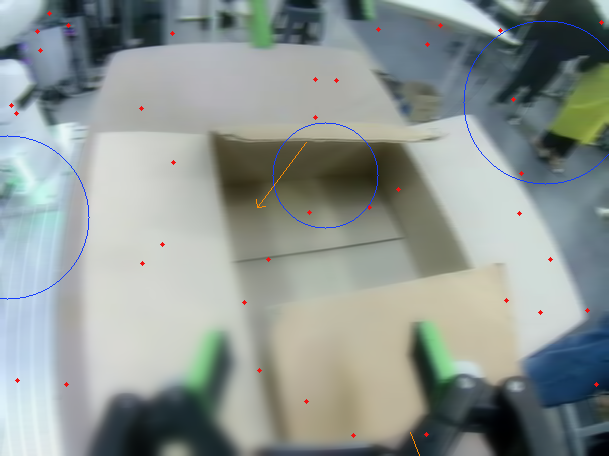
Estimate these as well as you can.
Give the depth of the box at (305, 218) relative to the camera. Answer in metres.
0.453
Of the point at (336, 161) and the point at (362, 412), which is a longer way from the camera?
point at (336, 161)
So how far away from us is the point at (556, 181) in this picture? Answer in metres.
2.293
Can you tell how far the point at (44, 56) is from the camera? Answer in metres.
1.540
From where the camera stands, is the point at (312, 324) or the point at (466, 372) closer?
point at (466, 372)
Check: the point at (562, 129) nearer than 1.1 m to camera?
no
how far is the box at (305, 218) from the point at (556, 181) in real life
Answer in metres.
2.818
